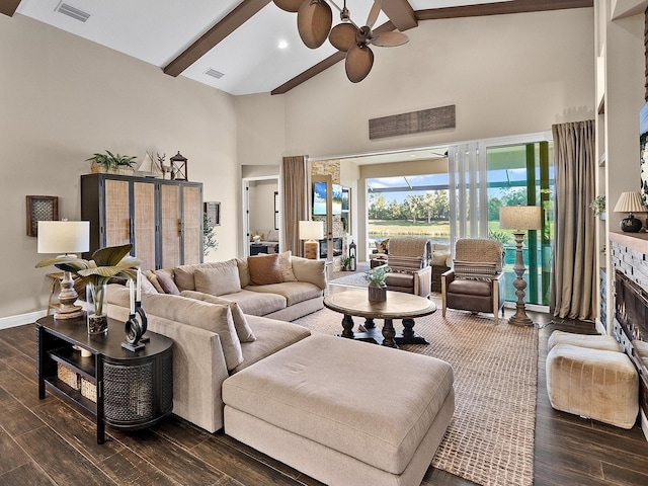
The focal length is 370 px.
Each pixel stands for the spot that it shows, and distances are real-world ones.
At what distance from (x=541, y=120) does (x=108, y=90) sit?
20.3 ft

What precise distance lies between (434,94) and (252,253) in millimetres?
5745

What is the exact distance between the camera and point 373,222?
11977 millimetres

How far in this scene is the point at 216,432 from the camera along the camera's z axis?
88.0 inches

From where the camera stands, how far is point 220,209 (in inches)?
290

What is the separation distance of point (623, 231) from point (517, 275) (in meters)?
1.82

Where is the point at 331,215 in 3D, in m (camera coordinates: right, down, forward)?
(0.17, -0.63, 8.38)

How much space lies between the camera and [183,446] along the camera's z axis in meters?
2.13

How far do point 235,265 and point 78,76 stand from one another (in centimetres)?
353

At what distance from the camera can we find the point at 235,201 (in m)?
7.70

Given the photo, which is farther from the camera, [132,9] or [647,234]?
[132,9]

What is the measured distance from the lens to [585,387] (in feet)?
7.80

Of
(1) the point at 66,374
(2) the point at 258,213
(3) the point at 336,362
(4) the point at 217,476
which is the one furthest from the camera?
(2) the point at 258,213

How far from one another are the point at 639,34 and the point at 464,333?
3.17m

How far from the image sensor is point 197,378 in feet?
7.19

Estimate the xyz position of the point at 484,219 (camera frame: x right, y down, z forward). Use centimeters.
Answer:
(241, -36, 554)

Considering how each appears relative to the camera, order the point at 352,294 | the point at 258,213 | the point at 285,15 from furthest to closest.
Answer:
the point at 258,213 > the point at 285,15 > the point at 352,294

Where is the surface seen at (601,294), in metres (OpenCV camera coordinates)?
(3.06, 0.56, 4.06)

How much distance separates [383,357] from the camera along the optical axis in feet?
7.53

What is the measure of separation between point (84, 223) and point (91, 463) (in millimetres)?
1989

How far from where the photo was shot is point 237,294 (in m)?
4.37

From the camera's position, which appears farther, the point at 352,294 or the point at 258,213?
the point at 258,213
